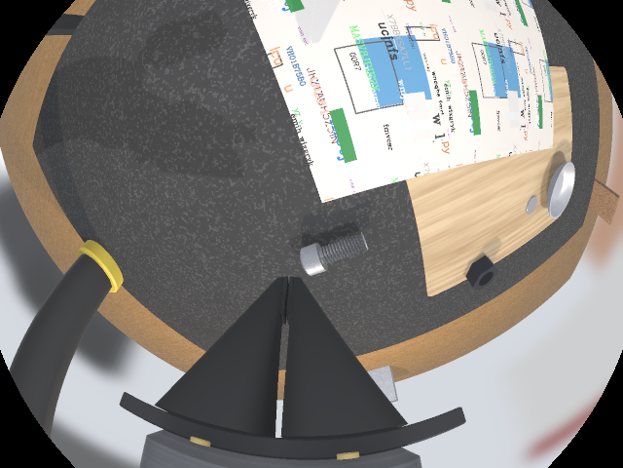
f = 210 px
Input: What is the depth value of the nut at (479, 271)?
Output: approximately 0.186 m
Input: closer one? the point at (175, 100) / the point at (203, 225)
Output: the point at (175, 100)
Input: How much more remote from the camera is the point at (477, 206) than the point at (201, 147)?
Output: approximately 0.028 m
